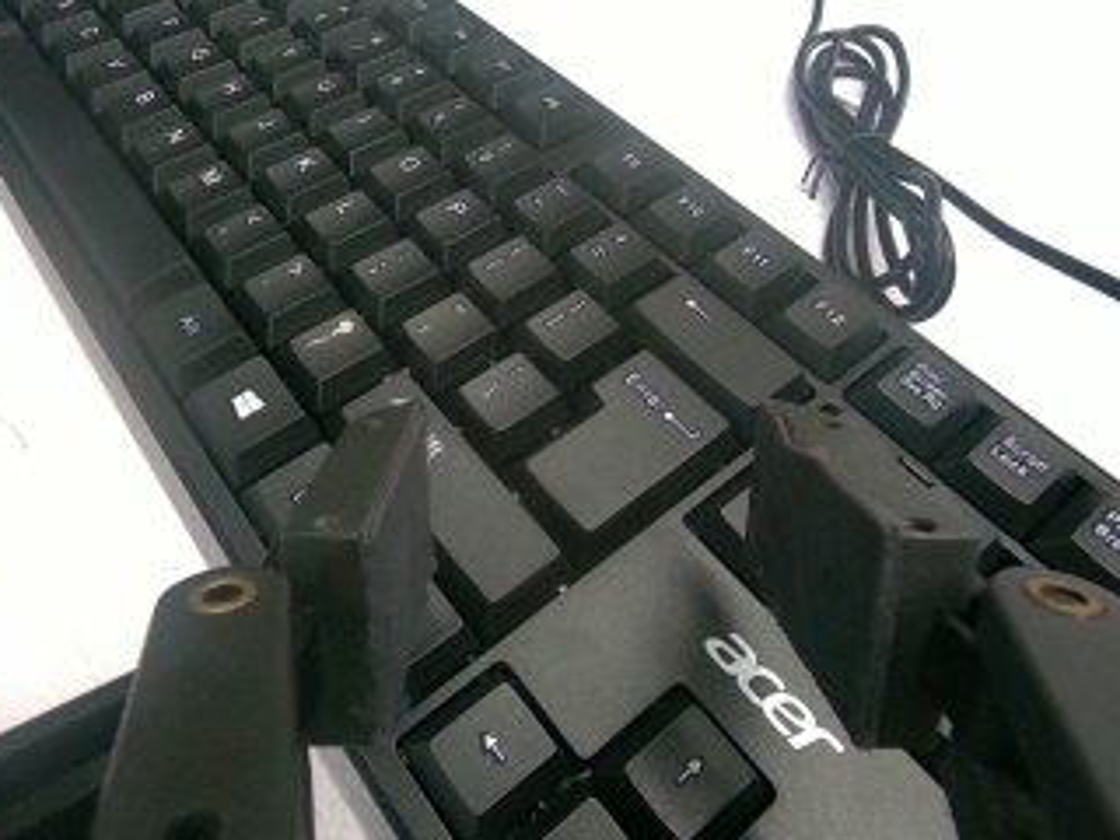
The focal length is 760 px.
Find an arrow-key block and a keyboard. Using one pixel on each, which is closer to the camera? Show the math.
Arrow-key block: at (484, 757), depth ~ 10.4 cm
Keyboard: at (358, 222), depth ~ 15.9 cm
Depths: 10.4 < 15.9
Closer: arrow-key block
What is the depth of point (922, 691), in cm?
7.3
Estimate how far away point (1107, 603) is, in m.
0.06
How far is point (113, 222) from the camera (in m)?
0.16
